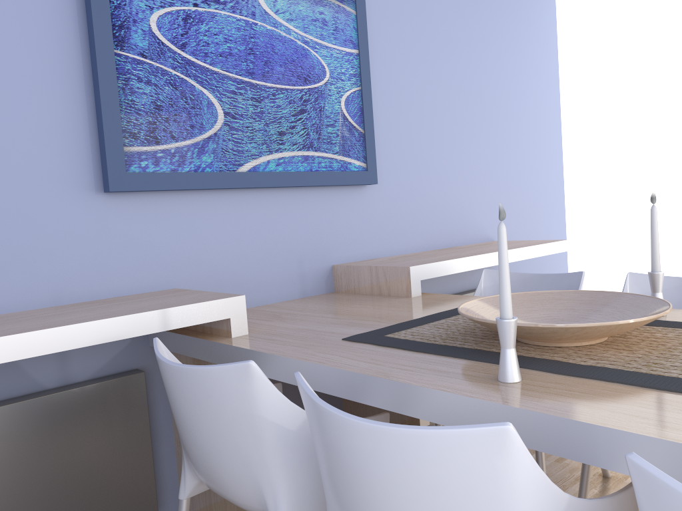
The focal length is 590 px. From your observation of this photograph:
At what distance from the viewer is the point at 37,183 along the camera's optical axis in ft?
6.04

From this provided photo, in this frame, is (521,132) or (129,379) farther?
(521,132)

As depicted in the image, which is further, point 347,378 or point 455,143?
point 455,143

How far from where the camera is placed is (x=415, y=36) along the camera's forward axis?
304cm

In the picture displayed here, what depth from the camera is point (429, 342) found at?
151 cm

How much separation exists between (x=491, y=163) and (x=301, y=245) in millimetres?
1522

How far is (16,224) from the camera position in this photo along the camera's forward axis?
5.91ft

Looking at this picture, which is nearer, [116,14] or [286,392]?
[116,14]

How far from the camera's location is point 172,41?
6.78 ft

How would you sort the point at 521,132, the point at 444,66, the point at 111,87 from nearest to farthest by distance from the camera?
1. the point at 111,87
2. the point at 444,66
3. the point at 521,132

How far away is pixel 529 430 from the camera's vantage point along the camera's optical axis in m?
0.99

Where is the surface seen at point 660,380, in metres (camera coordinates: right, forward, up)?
(0.58, 1.07, -0.23)

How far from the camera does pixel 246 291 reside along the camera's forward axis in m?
2.35

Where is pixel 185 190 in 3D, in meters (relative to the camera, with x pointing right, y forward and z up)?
(-0.57, 2.18, 0.24)

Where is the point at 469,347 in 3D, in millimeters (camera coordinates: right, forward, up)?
(313, 1433, -224)

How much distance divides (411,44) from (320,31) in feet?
2.23

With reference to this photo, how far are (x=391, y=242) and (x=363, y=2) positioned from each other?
3.68ft

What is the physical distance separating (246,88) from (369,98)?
0.67m

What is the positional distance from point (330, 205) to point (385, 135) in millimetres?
508

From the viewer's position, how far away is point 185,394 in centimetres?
127

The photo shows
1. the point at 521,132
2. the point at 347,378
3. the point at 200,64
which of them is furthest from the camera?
the point at 521,132

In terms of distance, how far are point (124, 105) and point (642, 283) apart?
1.85 metres

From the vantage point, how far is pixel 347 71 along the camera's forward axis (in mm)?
2625
